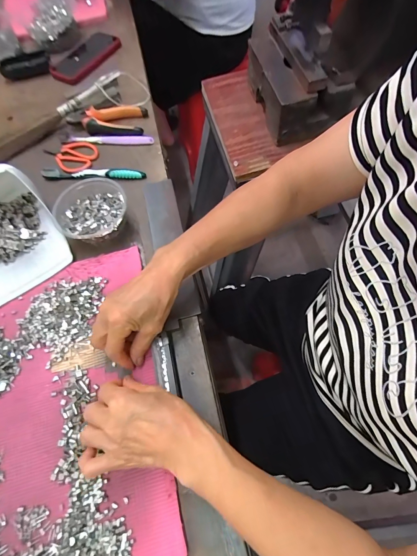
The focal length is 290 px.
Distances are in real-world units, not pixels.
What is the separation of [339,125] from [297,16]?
0.284 metres

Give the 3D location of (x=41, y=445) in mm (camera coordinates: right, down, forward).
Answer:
(-194, 196, 324)

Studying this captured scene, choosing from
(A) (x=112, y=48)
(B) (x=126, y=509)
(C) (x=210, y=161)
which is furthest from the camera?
(C) (x=210, y=161)

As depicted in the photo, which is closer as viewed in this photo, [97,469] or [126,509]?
[97,469]

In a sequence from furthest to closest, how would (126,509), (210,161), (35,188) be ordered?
1. (210,161)
2. (35,188)
3. (126,509)

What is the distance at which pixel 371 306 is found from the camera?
27.8 centimetres

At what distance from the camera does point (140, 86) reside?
624 millimetres

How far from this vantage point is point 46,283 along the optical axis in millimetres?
422

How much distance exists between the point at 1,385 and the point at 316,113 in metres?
0.639

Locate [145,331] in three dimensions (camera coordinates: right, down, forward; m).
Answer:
(-0.071, 0.062, 0.323)

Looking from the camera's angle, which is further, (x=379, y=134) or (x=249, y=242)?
(x=249, y=242)

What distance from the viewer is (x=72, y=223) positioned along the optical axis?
17.33 inches

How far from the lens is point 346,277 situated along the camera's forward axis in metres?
0.294

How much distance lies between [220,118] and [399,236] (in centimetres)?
49.2

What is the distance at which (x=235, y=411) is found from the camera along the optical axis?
1.853 feet

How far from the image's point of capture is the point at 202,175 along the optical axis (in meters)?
0.894

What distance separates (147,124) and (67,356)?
1.458 ft

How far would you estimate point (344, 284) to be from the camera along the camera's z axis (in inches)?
11.74

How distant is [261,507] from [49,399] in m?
0.273

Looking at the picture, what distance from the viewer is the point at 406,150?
0.789 ft

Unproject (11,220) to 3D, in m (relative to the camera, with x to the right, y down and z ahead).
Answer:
(-0.308, -0.087, 0.465)

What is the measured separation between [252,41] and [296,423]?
730 millimetres

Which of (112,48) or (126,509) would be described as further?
(112,48)
